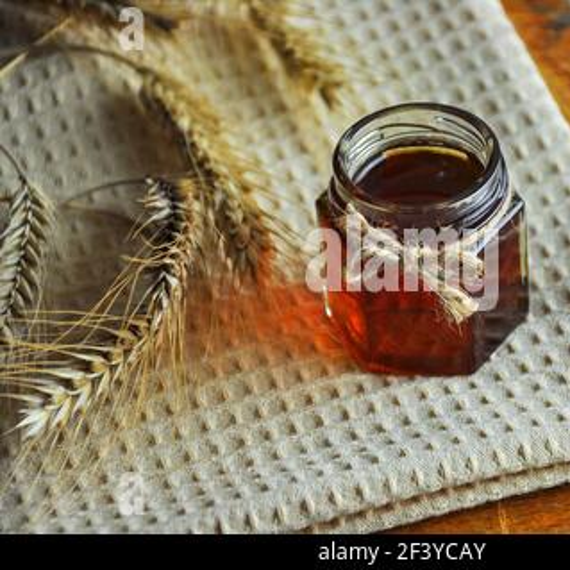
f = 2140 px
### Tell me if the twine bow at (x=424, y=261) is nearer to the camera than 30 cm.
nope

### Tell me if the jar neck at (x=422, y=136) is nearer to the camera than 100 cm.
yep

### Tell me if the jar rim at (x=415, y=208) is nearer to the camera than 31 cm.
nope

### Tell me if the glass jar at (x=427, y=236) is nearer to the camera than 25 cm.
nope

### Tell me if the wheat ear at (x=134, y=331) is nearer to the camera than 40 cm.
nope

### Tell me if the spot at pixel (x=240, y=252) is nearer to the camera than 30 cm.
nope

